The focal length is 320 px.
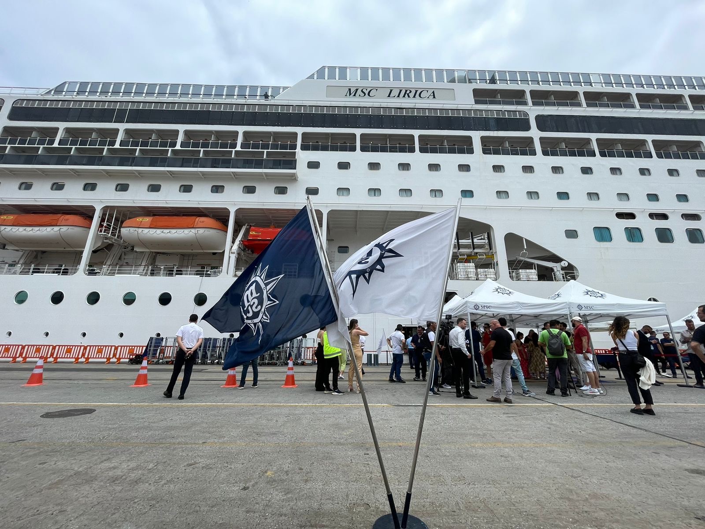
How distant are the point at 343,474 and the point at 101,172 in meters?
22.9

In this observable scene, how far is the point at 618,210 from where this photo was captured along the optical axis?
18.0 meters

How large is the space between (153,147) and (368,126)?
13.7 m

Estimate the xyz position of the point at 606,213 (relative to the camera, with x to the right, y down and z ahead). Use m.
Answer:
(14.31, -2.89, 17.92)

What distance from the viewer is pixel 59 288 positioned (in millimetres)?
15672

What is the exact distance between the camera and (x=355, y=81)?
917 inches

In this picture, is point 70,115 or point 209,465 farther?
point 70,115

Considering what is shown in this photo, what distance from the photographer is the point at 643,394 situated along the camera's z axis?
15.6ft

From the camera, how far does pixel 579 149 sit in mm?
21219

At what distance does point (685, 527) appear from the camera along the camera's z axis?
189 cm

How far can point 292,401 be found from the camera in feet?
18.8

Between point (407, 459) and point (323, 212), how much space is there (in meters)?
16.1

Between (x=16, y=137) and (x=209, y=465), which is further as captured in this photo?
(x=16, y=137)

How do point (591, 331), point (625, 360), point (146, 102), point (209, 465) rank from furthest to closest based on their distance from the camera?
point (146, 102)
point (591, 331)
point (625, 360)
point (209, 465)

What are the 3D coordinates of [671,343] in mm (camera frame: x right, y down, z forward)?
(10004, 2468, 10000)

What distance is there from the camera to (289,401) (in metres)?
5.77

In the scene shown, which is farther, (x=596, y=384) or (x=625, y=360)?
(x=596, y=384)

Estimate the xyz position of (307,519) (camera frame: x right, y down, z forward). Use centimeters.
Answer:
(-28, 158, 198)

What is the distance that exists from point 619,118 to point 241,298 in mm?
27475

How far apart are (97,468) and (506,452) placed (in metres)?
3.77

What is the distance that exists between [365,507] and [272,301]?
1750mm

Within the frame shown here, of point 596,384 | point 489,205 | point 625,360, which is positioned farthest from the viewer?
point 489,205

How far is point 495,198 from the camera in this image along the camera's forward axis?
1877 centimetres
